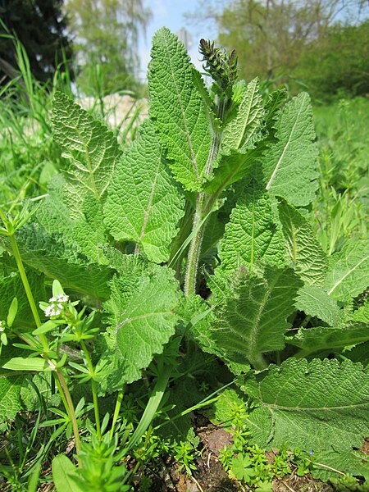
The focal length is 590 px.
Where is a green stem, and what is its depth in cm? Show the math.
Pixel: (194, 248)
Endpoints: (188, 295), (202, 193)
Span in the image = sqrt((202 - 188)^2 + (295 - 193)^2) = 103 px
Actual span: about 6.5 cm
Distance from the camera = focal length * actual span / span in the image = 590 * 6.5 / 103 = 37.2 cm
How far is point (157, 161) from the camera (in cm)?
37.9
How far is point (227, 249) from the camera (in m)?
0.346
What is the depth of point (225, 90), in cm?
32.4
